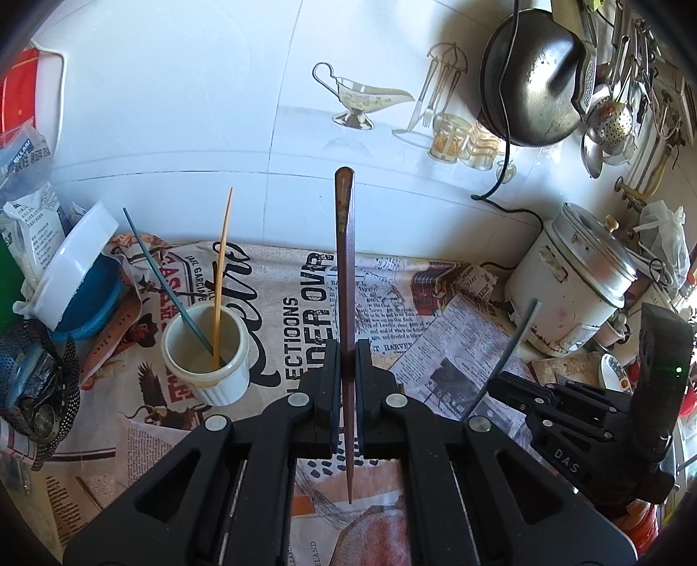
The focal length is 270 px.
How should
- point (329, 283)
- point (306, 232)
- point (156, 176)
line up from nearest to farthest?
point (156, 176) → point (306, 232) → point (329, 283)

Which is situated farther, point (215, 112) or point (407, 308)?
point (407, 308)

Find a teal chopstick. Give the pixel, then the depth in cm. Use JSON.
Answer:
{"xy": [170, 292], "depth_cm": 22.3}

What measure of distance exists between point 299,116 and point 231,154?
100 millimetres

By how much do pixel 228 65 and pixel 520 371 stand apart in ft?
2.150

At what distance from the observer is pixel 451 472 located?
0.048 metres

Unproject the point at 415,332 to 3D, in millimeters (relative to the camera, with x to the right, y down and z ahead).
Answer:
(109, 86, 425)

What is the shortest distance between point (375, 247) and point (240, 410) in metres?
0.334

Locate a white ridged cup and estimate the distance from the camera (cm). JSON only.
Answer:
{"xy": [205, 353], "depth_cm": 26.2}

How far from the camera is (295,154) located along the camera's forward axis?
12.54 inches

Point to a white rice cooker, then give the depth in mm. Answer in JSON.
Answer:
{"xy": [571, 279], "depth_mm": 354}

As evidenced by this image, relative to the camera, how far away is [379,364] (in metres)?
0.367

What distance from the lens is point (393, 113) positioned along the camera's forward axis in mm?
298

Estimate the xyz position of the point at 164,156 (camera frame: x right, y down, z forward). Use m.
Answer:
(-0.247, -0.166, 0.267)

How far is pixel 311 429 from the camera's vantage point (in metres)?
0.071

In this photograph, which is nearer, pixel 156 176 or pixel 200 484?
pixel 200 484

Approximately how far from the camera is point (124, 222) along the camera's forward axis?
30.9cm

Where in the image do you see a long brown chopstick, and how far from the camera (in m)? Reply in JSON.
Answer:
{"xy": [345, 261], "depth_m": 0.095}

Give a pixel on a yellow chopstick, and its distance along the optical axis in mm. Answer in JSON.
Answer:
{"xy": [219, 281], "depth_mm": 248}

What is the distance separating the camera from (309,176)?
34.6 centimetres

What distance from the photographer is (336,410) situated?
3.08 inches

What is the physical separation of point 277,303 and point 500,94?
43.1 cm

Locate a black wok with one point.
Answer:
(532, 74)
